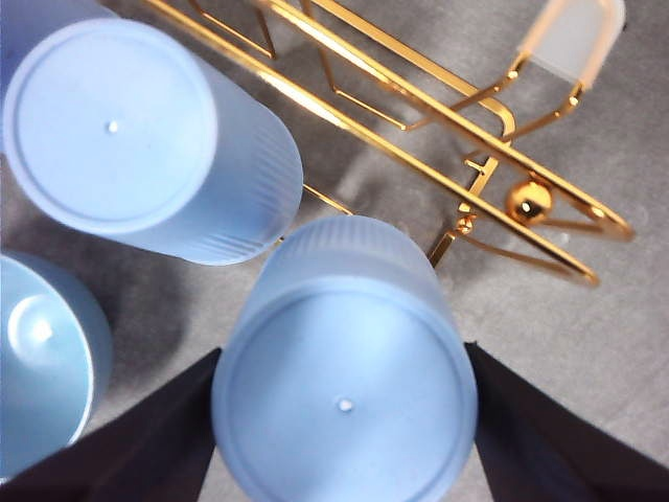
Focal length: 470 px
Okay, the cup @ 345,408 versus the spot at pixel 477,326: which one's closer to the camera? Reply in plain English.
The cup @ 345,408, I think.
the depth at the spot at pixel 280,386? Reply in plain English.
Roughly 100 millimeters.
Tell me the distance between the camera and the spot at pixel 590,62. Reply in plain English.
I'd say 118 millimeters.
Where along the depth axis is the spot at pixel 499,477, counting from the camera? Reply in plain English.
98 millimeters, roughly.
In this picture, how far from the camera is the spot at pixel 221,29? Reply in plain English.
Looks like 259 millimeters.
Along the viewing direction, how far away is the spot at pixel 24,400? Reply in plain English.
It's roughly 273 millimeters from the lens.
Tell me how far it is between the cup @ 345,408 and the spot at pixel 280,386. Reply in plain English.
roughly 15 millimeters
